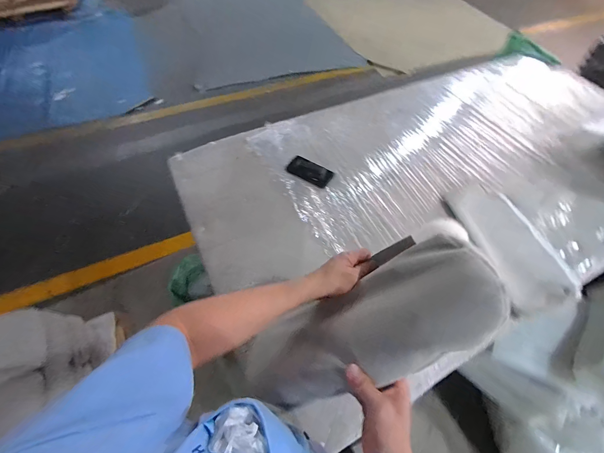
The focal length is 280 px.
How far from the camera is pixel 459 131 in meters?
1.16

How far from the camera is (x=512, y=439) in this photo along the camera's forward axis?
107.5cm

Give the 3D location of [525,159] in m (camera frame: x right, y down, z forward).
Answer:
(0.933, -0.279, 1.153)

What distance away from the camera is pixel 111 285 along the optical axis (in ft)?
5.18

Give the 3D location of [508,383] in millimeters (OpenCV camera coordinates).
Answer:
(808, 612, 1080)

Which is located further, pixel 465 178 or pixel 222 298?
pixel 465 178

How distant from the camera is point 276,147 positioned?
104.2 cm

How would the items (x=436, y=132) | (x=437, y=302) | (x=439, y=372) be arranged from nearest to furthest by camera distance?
(x=437, y=302), (x=439, y=372), (x=436, y=132)

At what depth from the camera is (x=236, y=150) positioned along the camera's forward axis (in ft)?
3.41

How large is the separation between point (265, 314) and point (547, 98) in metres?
1.91

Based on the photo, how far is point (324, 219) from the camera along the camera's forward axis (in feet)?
2.86

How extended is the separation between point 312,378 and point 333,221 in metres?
0.52

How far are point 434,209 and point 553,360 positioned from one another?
0.77 metres

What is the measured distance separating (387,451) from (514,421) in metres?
1.13

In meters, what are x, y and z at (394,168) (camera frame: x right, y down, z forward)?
(0.346, -0.219, 1.037)

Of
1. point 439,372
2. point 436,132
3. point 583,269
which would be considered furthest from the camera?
point 436,132

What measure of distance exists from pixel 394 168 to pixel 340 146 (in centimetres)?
22.0

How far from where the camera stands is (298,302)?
0.46 metres

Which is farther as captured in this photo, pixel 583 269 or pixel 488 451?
pixel 488 451

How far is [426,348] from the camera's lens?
0.38m

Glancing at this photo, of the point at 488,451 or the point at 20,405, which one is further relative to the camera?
the point at 488,451

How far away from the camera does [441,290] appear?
39.2 cm

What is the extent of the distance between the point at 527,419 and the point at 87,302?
2.09 meters
